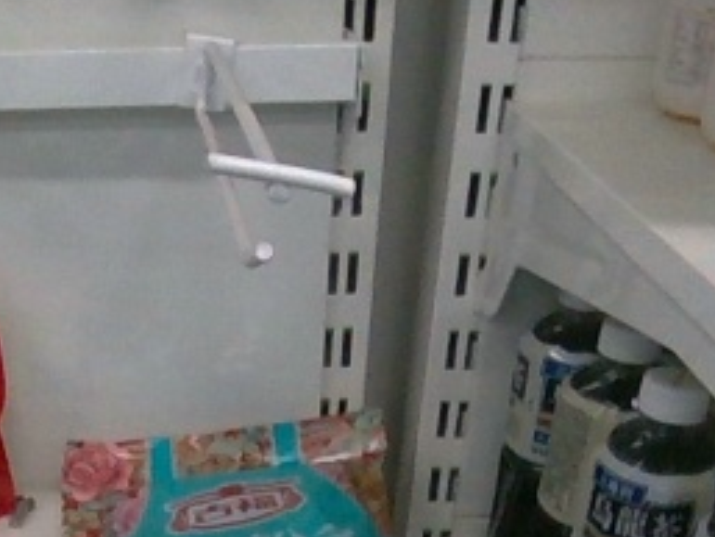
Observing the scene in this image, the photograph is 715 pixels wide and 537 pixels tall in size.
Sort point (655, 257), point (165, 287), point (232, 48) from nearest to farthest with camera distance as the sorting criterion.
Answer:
point (655, 257), point (232, 48), point (165, 287)

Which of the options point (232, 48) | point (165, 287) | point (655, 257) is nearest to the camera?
point (655, 257)

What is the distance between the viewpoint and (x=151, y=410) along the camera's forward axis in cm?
69.0

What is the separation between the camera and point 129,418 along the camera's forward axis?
0.688 meters

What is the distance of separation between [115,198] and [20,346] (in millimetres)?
108

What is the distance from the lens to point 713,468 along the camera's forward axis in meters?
0.532

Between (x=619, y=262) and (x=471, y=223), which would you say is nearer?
(x=619, y=262)

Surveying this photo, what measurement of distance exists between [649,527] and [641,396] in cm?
6.1

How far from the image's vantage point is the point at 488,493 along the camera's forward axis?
75.6cm

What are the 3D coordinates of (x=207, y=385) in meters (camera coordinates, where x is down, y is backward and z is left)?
(0.073, -0.693, 0.094)

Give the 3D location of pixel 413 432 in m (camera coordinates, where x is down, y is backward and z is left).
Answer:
(0.109, -0.744, -0.035)

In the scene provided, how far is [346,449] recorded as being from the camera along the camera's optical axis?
68.0 cm

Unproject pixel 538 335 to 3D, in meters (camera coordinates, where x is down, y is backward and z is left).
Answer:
(0.040, -0.672, -0.102)

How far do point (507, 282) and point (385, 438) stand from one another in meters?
0.125

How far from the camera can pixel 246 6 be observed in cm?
61.6

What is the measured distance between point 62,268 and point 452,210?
230 mm

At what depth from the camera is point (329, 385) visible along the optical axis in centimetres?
71.4

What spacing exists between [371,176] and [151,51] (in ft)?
0.504

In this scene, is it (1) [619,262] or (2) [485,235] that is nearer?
(1) [619,262]

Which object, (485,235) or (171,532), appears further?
(485,235)

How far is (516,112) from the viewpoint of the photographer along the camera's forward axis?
25.39 inches

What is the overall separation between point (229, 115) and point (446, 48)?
129 millimetres

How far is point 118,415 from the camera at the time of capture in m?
0.686
